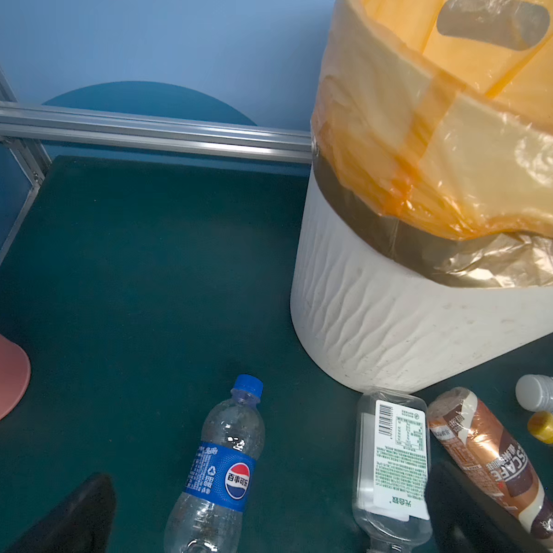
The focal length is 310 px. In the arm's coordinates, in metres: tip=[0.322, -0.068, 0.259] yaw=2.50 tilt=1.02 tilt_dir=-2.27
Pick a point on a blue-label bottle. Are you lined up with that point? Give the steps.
Blue-label bottle: at (220, 473)
Going straight down, the gripper lands at: (237, 502)
Gap right in the picture ≈ -0.016 m
Gap up in the picture ≈ 0.019 m
Picture right, in the arm's axes = (cos(yaw), sin(yaw)) = (cos(2.50), sin(2.50)) = (-0.801, 0.598)
Picture up, in the arm's axes = (-sin(yaw), cos(yaw)) = (-0.598, -0.801)
Move = gap right × picture right + gap up × picture up = -0.016 × (-0.801, 0.598) + 0.019 × (-0.598, -0.801) = (0.001, -0.025) m
Goal = tip + move = (0.322, -0.068) + (0.001, -0.025) = (0.323, -0.093) m
Length of the move = √(0.001² + (-0.025)²) = 0.025 m
Lined up (within 0.02 m)? 0.025 ≥ 0.02, so no
